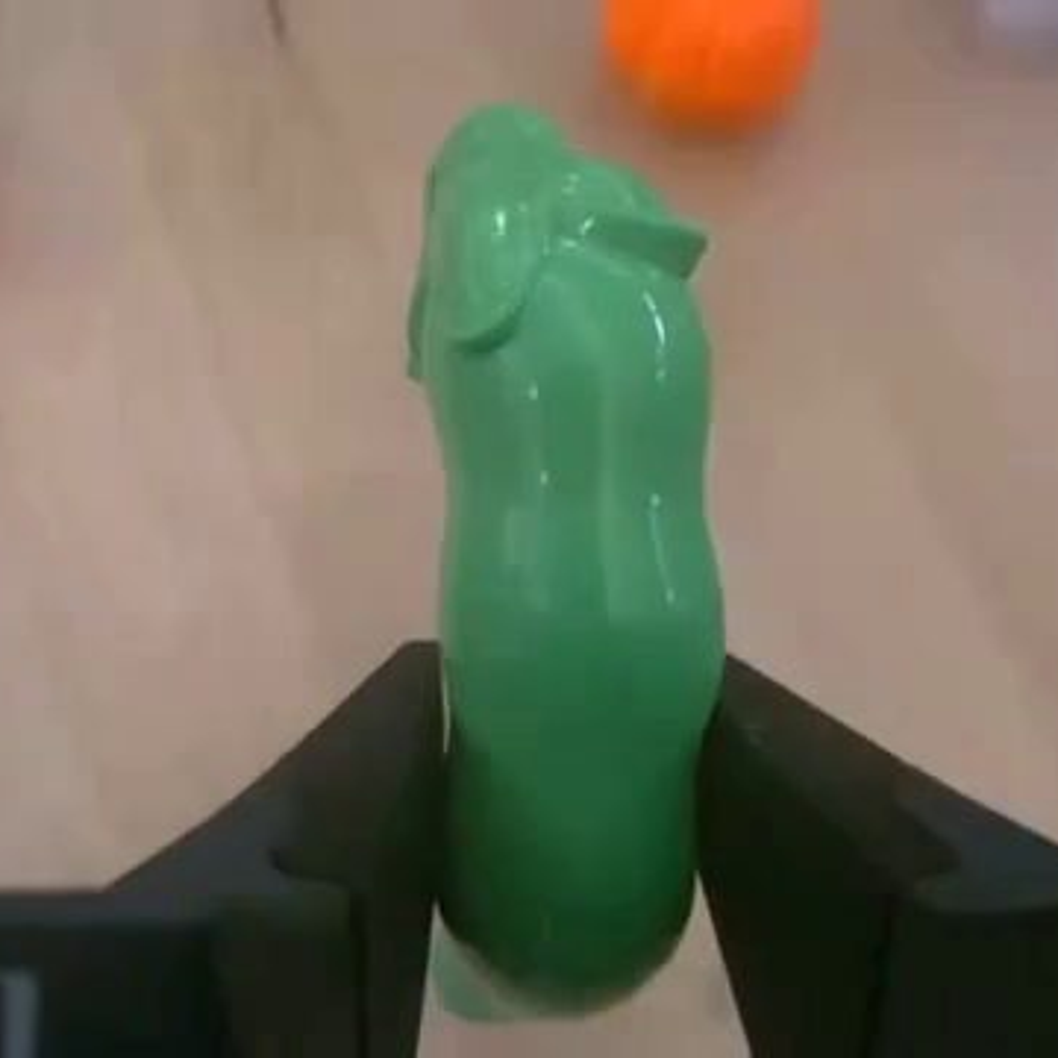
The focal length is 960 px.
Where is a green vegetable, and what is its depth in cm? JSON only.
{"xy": [562, 530], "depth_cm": 7.6}
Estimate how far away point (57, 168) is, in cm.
22.3
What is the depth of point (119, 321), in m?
0.214
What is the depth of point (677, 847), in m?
0.083
